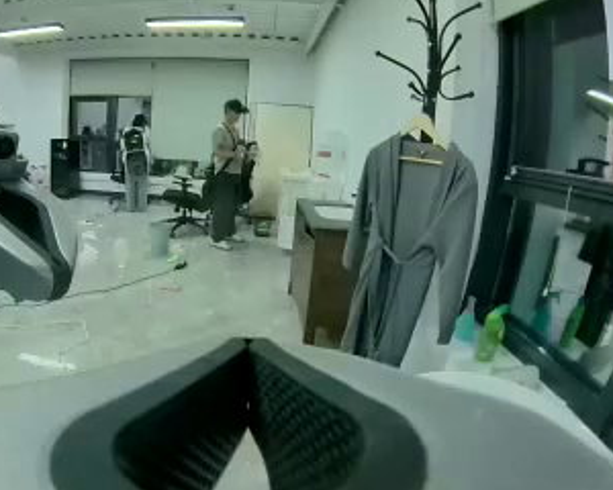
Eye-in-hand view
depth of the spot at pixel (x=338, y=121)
about 10.0 ft
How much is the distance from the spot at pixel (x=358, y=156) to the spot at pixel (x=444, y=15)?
about 4.5 ft
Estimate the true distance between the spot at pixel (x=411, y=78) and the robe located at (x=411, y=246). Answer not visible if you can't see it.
about 3.5 ft
